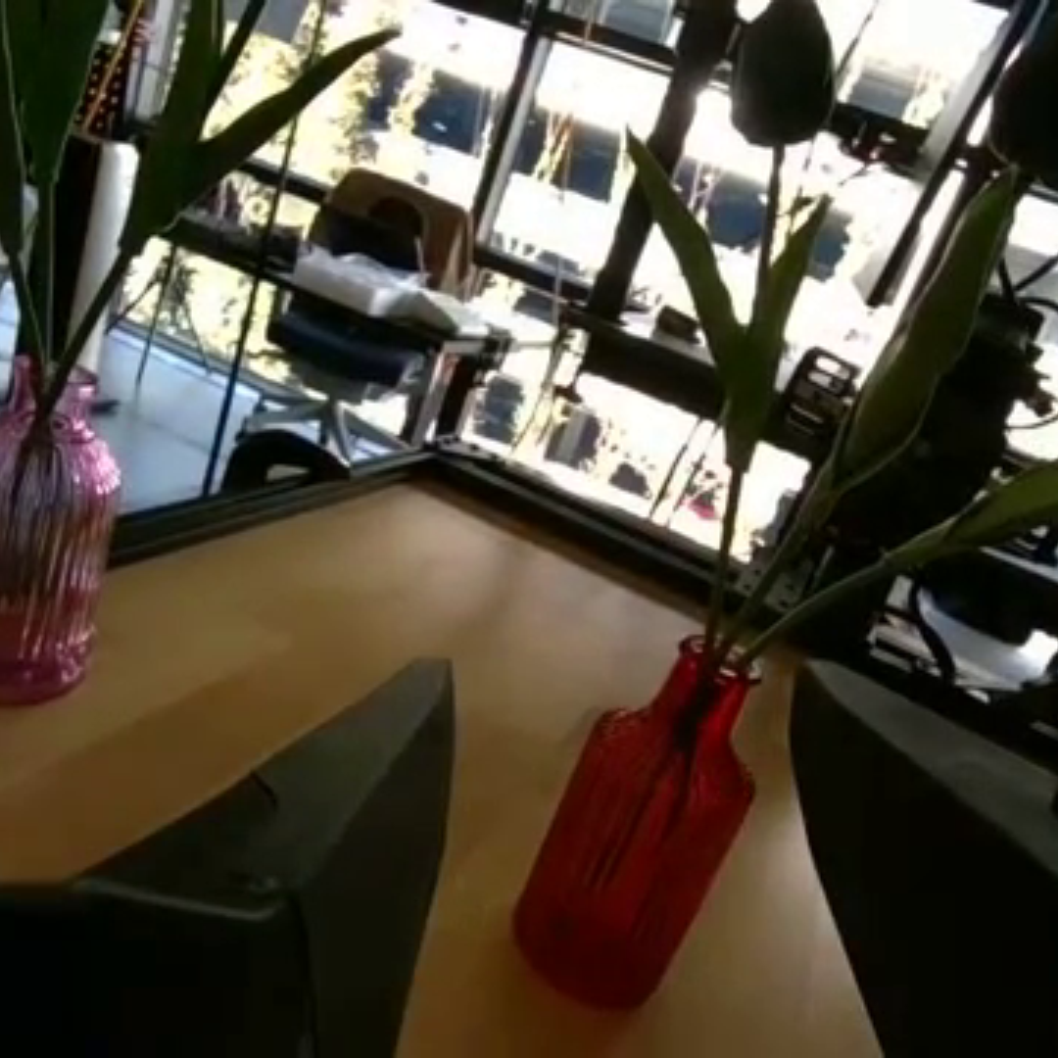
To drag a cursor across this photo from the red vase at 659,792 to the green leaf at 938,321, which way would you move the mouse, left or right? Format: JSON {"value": "right"}
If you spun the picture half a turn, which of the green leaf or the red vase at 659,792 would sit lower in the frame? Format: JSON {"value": "the green leaf"}
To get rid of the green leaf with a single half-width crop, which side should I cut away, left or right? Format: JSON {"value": "right"}
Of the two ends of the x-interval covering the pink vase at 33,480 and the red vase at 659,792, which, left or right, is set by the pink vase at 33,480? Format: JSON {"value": "left"}
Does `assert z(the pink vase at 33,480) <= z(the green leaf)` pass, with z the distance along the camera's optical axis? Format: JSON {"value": "no"}
